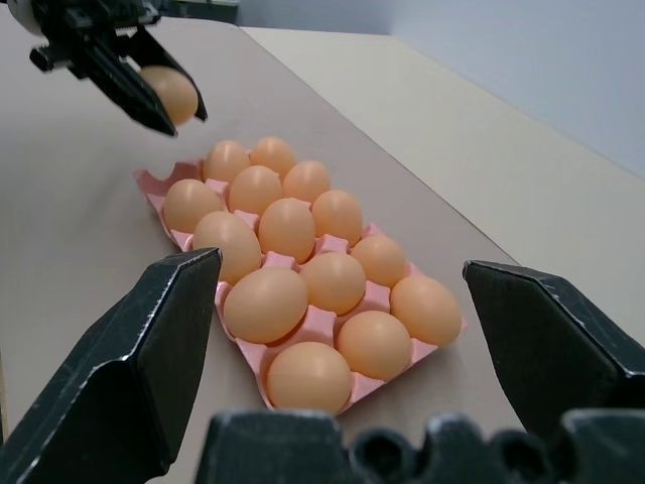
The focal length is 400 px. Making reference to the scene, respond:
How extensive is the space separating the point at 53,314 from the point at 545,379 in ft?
0.84

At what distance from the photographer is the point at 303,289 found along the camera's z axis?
222mm

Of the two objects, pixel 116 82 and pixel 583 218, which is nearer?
pixel 116 82

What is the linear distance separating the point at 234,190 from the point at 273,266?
0.301ft

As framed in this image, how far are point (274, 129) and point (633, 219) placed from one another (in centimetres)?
44.0

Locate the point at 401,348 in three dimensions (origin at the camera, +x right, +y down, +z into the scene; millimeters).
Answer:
(45, 58, 214)

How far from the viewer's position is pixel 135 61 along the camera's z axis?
296 mm

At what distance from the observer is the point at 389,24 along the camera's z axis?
0.86 m

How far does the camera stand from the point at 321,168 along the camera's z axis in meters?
0.33

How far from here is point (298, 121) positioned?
49.4cm

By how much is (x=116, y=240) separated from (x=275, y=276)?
141 mm

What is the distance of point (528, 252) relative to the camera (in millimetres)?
374

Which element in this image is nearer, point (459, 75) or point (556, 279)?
point (556, 279)

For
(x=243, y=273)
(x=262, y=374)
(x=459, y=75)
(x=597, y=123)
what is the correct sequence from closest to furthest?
1. (x=262, y=374)
2. (x=243, y=273)
3. (x=597, y=123)
4. (x=459, y=75)

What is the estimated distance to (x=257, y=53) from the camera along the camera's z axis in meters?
0.66

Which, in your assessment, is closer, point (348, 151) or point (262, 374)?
point (262, 374)

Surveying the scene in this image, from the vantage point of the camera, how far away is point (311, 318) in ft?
0.74

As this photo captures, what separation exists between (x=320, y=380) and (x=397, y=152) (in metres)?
0.35

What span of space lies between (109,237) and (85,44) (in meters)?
0.13

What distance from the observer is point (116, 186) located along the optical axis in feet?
1.09

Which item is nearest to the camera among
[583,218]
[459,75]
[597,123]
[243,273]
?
[243,273]

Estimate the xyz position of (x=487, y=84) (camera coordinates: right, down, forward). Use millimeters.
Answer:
(308, -284, 715)

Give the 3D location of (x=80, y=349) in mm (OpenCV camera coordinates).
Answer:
(-36, 16, 60)
